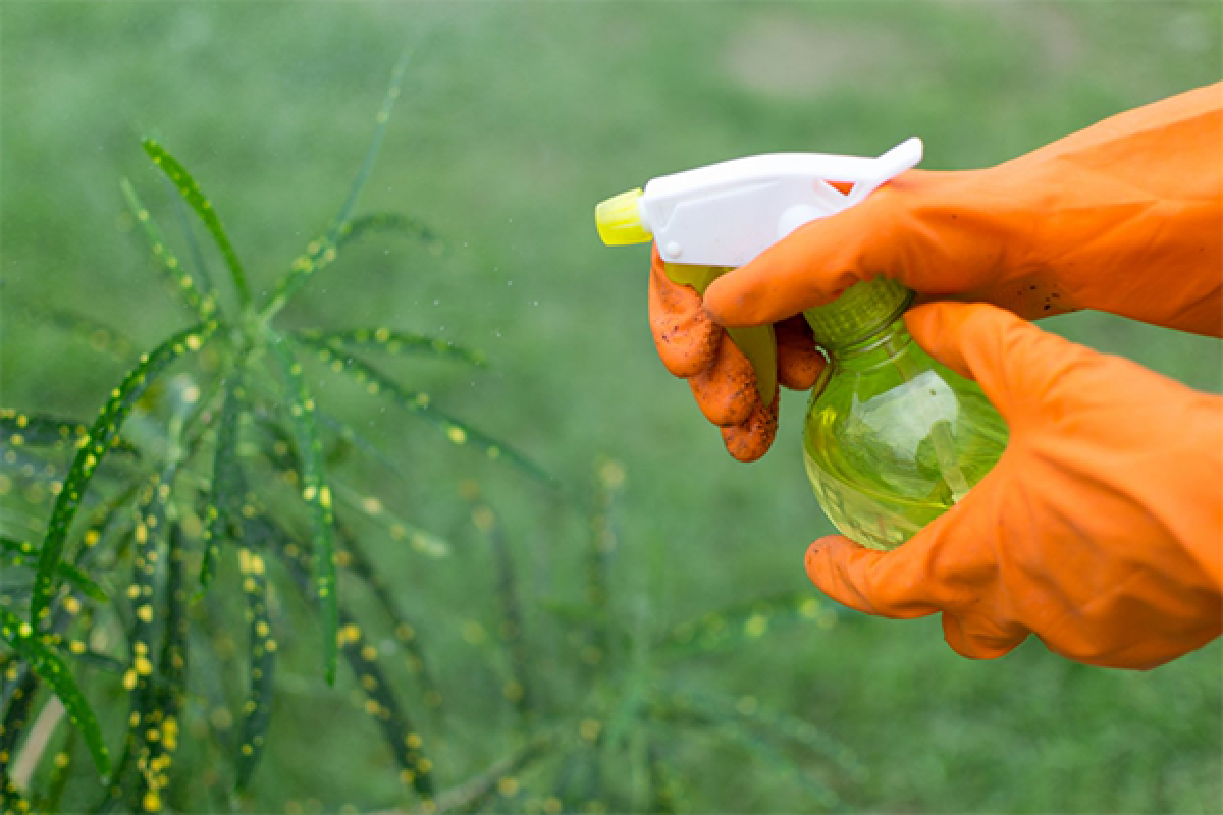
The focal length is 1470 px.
Measured end to end, the narrow green leaf @ (312, 496) is approximately 13 cm.
Between the green bottle cap and the white nozzle, the physically larger object is the white nozzle.
The physical width of the narrow green leaf @ (312, 496) comes out to 1 cm.
distance from the white nozzle @ (759, 200) to the narrow green leaf @ (312, 496) is roughly 21 cm
For the white nozzle, the width is 3 cm.
